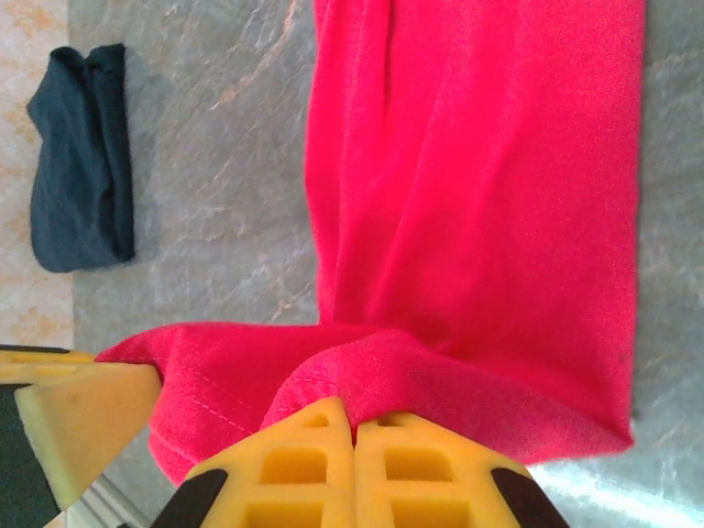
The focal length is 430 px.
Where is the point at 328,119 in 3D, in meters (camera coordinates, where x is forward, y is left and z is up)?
(0.231, 0.015, 0.076)

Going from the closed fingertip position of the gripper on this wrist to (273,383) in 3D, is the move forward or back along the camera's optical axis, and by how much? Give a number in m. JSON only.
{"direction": "forward", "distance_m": 0.038}

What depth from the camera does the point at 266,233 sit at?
11.37 inches

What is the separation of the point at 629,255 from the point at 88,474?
0.604 feet

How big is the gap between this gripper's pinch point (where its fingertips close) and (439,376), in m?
0.023

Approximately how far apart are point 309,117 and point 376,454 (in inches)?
8.03

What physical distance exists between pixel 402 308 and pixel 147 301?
0.313 m

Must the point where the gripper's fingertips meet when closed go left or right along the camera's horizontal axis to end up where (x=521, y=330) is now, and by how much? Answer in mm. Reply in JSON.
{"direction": "right", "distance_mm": 65}

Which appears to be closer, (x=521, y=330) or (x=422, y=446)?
(x=422, y=446)

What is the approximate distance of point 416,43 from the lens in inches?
7.89

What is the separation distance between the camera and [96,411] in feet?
0.400

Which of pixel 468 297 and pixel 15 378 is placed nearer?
pixel 15 378

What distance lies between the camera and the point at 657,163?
146mm

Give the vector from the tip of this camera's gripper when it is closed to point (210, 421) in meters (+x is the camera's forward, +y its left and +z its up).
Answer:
(0.030, 0.042, -0.011)

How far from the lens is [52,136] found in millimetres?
468

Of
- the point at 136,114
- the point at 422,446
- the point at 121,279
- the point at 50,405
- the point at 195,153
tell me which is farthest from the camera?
the point at 121,279

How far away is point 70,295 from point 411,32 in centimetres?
62.1

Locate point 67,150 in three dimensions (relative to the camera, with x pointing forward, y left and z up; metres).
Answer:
(0.454, 0.308, 0.118)

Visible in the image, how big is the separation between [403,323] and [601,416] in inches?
3.32

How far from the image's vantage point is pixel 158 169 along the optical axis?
1.289ft

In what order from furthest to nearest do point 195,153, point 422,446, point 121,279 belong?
point 121,279 → point 195,153 → point 422,446

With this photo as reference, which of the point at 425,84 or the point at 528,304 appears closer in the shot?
the point at 528,304

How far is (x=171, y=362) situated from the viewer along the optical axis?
0.132 metres

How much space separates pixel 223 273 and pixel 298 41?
17.0 cm

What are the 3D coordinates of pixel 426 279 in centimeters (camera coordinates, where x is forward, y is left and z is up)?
(19.2, -3.1, -0.9)

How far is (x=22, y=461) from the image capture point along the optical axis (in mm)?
108

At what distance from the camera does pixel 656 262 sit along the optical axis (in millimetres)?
147
